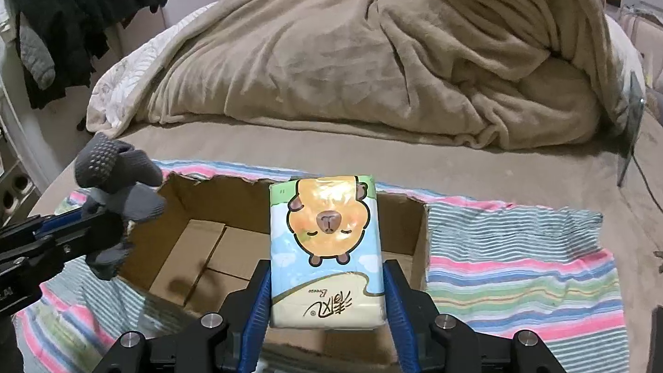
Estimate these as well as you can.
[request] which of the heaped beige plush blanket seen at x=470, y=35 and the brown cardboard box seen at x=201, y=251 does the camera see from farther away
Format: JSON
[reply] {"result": "heaped beige plush blanket"}
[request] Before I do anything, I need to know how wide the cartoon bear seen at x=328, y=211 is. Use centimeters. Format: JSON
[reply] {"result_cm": 3.3}
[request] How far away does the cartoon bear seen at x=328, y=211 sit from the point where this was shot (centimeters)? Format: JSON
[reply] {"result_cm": 11.5}
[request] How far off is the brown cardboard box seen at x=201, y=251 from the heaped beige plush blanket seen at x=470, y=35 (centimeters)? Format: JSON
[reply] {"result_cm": 44.4}
